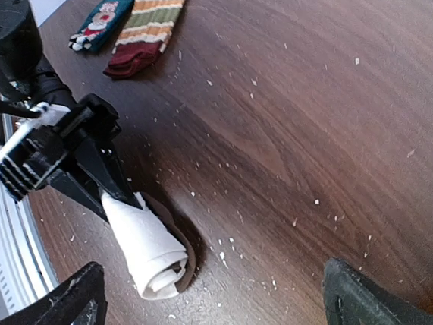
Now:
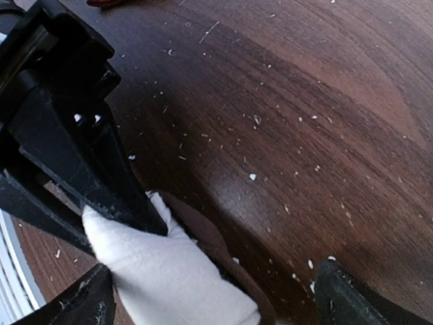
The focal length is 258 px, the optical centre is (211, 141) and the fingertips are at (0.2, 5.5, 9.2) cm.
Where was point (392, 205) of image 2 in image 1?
[266, 213]
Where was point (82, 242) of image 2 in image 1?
[100, 211]
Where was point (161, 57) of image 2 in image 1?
[149, 122]
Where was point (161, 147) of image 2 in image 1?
[146, 175]
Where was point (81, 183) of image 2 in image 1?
[104, 180]
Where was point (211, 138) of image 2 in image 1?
[173, 172]
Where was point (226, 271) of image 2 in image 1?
[171, 230]
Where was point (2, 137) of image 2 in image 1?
[68, 157]
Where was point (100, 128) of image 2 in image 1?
[110, 156]
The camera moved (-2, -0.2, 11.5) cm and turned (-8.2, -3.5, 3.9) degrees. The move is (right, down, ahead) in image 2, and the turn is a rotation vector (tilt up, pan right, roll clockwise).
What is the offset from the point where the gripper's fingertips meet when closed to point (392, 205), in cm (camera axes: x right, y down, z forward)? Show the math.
Same point in image 1: (266, 213)
Lens distortion: too large to triangulate
Depth: about 9.4 cm
Right of the camera: about 8.2 cm
Down from the camera: about 2.9 cm
From the fingertips = (right, down, depth) - fingertips = (8.2, 2.9, 9.4) - (0.2, 5.5, 9.2) = (8.0, -2.6, 0.2) cm
Is that point where the fingertips would close? no
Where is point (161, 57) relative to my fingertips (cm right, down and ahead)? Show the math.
Same point in image 1: (149, 122)
Lens distortion: too large to triangulate
Depth: about 15.6 cm
Right of the camera: about -3.2 cm
Down from the camera: about -5.4 cm
From the fingertips = (right, down, depth) - fingertips = (-3.2, -5.4, 15.6) - (0.2, 5.5, 9.2) = (-3.4, -10.9, 6.4) cm
Is that point where the fingertips would close? no
